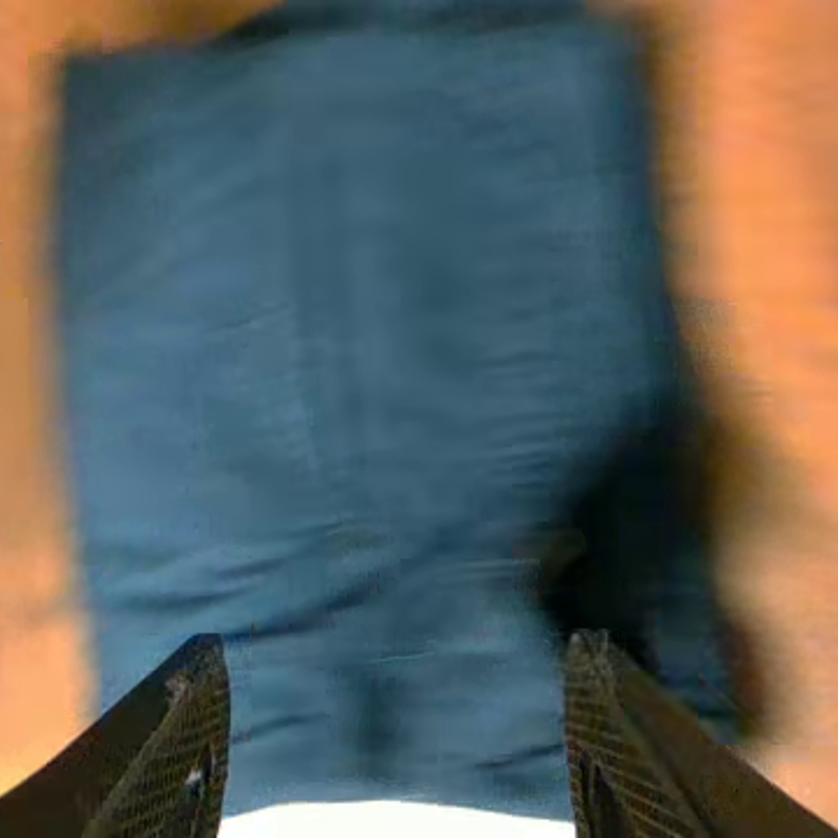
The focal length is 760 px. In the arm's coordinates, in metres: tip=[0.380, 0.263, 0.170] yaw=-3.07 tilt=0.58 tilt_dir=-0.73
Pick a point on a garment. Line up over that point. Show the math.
Garment: pixel (371, 364)
Where the gripper would land: (615, 509)
Gap right in the picture ≈ -0.086 m
Gap up in the picture ≈ 0.050 m
Picture right, in the arm's axes = (cos(yaw), sin(yaw)) = (cos(-3.07), sin(-3.07)) = (-0.997, -0.072)
Picture up, in the arm's axes = (-sin(yaw), cos(yaw)) = (0.072, -0.997)
Move = gap right · picture right + gap up · picture up = -0.086 · (-0.997, -0.072) + 0.050 · (0.072, -0.997) = (0.089, -0.044) m
New position = tip + move = (0.380, 0.263) + (0.089, -0.044) = (0.469, 0.219) m
Distance to move = √(0.089² + (-0.044)²) = 0.099 m
Lined up to begin with (within 0.02 m)? 0.099 ≥ 0.02, so no
